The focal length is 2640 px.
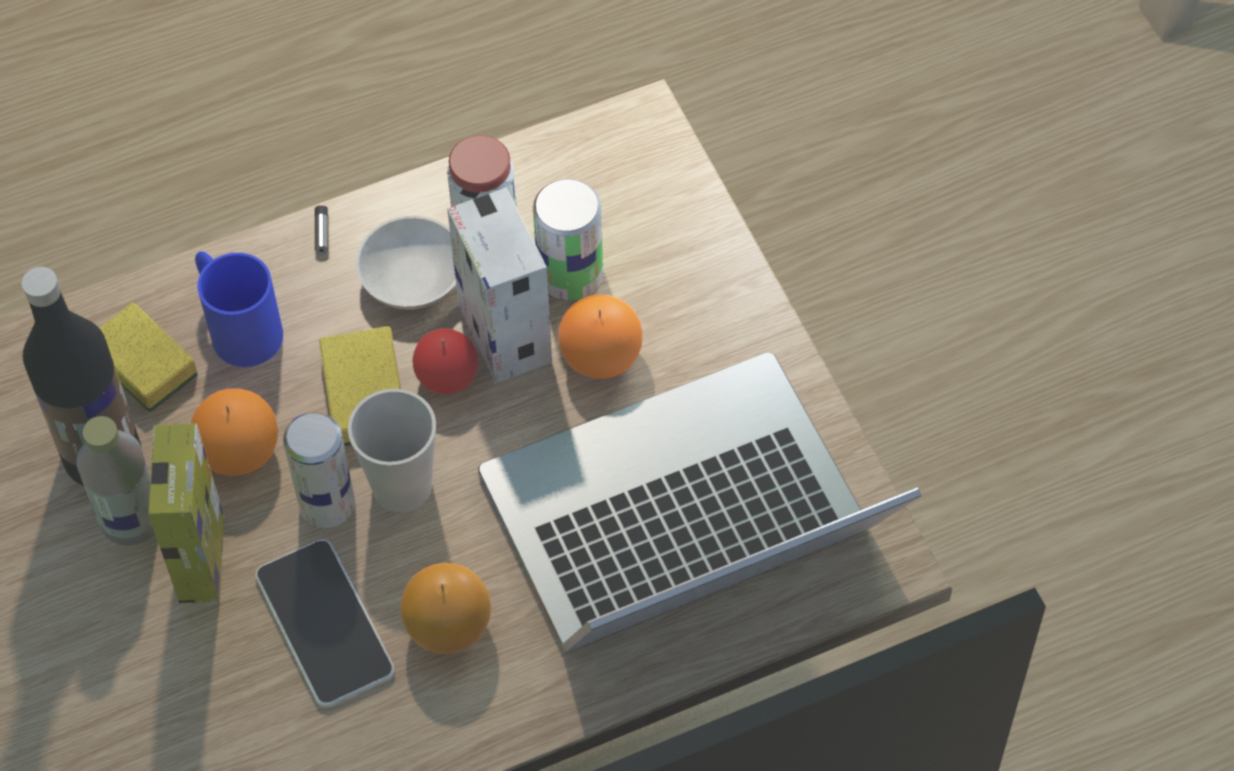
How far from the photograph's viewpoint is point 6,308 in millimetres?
3410

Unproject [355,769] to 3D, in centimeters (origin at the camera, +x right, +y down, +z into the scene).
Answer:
(-23.4, 34.3, 235.8)

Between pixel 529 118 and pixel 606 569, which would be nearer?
pixel 606 569

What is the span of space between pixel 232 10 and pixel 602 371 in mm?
1348

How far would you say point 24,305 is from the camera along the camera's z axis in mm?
3411

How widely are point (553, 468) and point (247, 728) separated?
377 mm

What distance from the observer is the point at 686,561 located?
2.447m

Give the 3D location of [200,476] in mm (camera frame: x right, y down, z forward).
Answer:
(-371, 81, 2351)

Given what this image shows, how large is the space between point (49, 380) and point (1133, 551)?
56.63 inches

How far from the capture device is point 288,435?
7.814ft

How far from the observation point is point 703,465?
2.499m

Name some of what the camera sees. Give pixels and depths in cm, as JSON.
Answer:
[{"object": "box", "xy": [186, 513], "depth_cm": 229.6}, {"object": "phone", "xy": [325, 624], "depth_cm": 242.4}]

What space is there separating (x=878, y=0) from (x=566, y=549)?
4.723ft

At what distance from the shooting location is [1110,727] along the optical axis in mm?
3091

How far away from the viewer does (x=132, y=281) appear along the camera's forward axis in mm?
2629

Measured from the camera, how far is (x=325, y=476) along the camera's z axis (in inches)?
94.37

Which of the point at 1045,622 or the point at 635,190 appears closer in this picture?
the point at 635,190

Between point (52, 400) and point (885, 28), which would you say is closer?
point (52, 400)
